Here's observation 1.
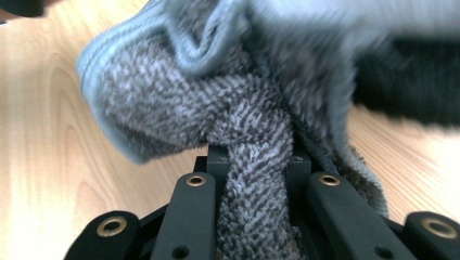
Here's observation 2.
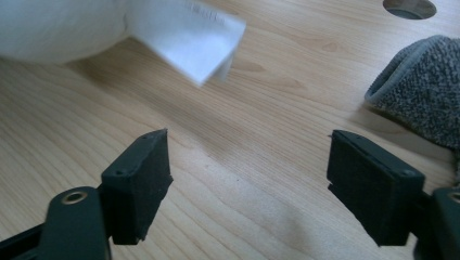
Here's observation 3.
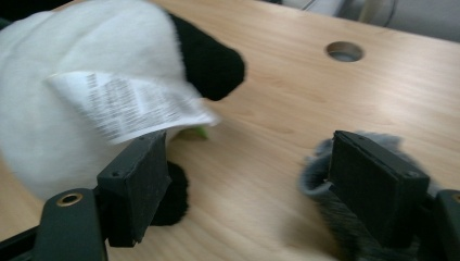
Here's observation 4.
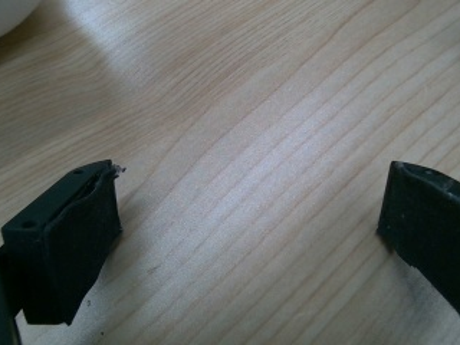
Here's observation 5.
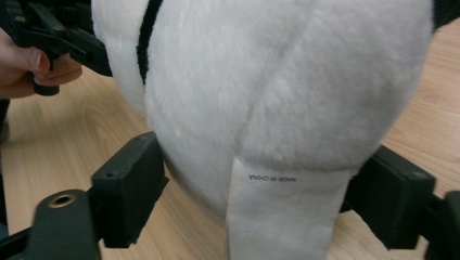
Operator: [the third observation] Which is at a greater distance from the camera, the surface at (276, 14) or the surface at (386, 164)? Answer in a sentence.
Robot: The surface at (276, 14) is further.
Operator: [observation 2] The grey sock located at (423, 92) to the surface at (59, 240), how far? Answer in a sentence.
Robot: I get 7.0 inches.
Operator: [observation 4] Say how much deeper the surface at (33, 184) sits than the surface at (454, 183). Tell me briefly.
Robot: 1.2 inches, approximately.
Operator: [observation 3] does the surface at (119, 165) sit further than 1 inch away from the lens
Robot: Yes.
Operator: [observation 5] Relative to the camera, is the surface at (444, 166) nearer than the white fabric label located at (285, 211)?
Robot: No.
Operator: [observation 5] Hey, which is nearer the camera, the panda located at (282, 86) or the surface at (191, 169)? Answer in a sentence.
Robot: It looks like the panda located at (282, 86) is nearer.
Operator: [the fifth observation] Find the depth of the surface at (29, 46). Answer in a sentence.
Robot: The camera is 7.0 inches from the surface at (29, 46).
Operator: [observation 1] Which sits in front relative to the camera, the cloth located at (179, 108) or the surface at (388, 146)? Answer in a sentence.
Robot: The closer one is the cloth located at (179, 108).
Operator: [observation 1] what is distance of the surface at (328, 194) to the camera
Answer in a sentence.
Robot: Its depth is about 2.6 inches.
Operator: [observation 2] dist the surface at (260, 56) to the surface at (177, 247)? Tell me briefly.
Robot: Somewhere around 6.6 inches.
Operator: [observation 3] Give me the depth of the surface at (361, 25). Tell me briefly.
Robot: Close to 14.0 inches.
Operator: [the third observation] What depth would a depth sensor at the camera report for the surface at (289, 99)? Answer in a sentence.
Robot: It's 10.6 inches away.
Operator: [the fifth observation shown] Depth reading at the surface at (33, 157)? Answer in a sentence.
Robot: The depth is 12.2 inches.
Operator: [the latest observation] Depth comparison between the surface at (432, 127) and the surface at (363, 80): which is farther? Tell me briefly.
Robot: The surface at (432, 127).
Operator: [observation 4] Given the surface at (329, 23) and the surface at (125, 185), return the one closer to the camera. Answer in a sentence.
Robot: The surface at (125, 185) is in front.
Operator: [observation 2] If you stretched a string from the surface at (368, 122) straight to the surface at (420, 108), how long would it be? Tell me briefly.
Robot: Somewhere around 1.3 inches.
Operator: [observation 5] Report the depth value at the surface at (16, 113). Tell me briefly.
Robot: 15.3 inches from the camera.
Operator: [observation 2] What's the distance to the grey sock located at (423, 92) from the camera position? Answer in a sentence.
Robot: I'd say 5.3 inches.
